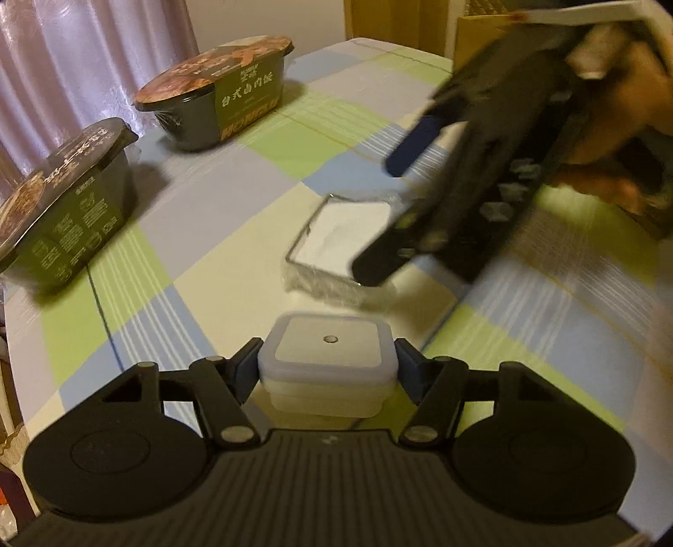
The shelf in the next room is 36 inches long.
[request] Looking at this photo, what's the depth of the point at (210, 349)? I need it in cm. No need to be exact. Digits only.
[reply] 19
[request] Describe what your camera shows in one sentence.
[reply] A black gripper holds a small white square item over a checked tablecloth, with a plastic-wrapped white item, two lidded food containers and another black gripper nearby.
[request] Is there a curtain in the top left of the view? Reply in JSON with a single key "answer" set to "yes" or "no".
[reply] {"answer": "yes"}
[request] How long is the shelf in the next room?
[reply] 36 inches
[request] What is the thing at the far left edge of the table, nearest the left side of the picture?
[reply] It is a dark lidded food container with a green label.
